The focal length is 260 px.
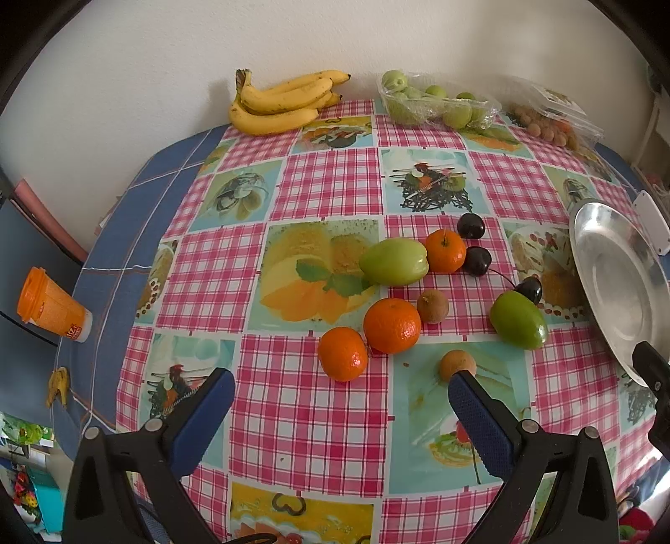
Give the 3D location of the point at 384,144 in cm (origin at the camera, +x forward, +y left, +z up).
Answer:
(29.2, -5.8, 19.6)

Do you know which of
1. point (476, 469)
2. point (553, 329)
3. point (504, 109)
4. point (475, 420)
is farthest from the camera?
point (504, 109)

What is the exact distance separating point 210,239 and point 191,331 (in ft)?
0.36

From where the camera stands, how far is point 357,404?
0.559ft

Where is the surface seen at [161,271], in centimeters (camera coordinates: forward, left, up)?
(25.9, 21.9, 2.8)

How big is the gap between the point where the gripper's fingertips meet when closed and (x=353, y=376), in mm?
38

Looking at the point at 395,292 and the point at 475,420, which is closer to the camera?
the point at 475,420

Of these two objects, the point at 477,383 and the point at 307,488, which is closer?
the point at 477,383

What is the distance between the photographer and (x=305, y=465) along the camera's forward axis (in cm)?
15.4

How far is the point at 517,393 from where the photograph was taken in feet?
0.50

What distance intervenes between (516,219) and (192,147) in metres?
0.58

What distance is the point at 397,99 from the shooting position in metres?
0.26

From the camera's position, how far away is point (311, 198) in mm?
268

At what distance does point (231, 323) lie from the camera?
0.699ft

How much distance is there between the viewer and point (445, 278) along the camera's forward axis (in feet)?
0.67

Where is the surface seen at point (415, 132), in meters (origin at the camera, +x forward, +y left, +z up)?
(0.304, -0.109, 0.233)

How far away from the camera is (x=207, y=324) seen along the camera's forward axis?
0.22m

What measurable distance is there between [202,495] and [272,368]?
0.14m

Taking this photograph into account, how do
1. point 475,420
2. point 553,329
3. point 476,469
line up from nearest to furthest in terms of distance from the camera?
point 475,420 < point 476,469 < point 553,329

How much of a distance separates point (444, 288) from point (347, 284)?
3.21 inches

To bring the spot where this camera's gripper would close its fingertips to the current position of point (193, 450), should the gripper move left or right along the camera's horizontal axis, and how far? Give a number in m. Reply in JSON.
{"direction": "left", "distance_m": 0.048}

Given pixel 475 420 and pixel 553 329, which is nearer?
pixel 475 420

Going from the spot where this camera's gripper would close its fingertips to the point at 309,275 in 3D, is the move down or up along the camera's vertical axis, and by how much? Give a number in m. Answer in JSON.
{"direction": "up", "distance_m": 0.052}

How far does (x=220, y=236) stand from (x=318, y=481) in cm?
25.8

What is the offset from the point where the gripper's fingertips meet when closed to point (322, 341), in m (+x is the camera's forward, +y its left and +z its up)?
(0.039, 0.011, 0.004)

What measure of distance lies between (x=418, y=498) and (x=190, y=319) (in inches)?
9.84

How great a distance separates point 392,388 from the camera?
172mm
